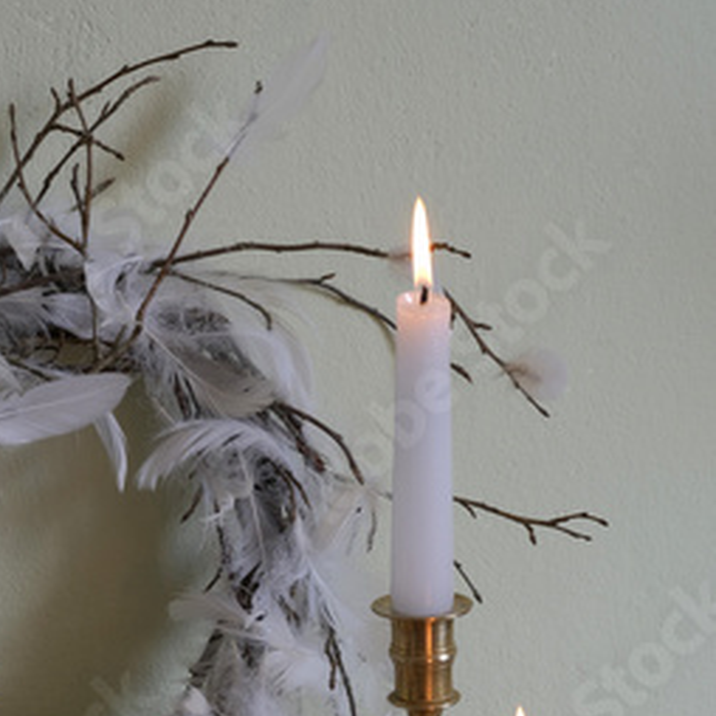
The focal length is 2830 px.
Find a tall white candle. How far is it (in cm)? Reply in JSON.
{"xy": [421, 443], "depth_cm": 106.8}
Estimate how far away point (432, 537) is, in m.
1.078
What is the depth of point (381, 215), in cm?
125.4
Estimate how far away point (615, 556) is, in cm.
133.1
